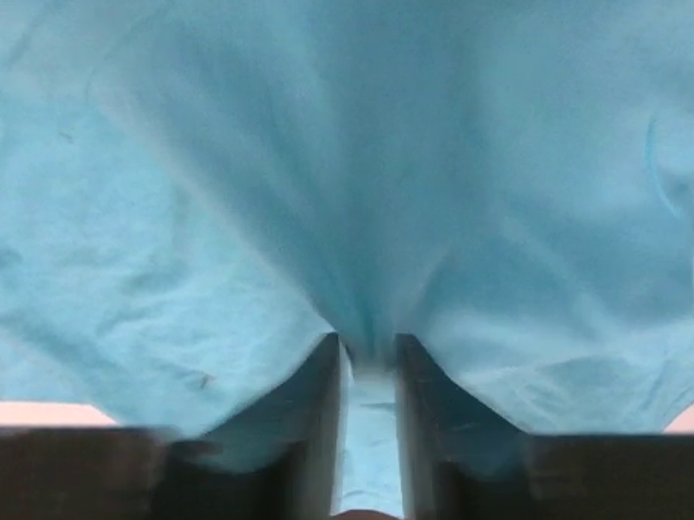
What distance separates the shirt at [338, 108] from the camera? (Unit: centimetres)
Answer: 17.7 cm.
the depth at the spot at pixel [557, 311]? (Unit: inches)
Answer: 8.3 in.
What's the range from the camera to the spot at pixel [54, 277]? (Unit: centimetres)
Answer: 24.7 cm.
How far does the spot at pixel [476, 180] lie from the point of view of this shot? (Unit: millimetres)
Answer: 182 mm.
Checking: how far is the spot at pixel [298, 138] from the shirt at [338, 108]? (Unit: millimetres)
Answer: 17 mm.
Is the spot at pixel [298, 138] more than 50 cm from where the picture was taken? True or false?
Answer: False.
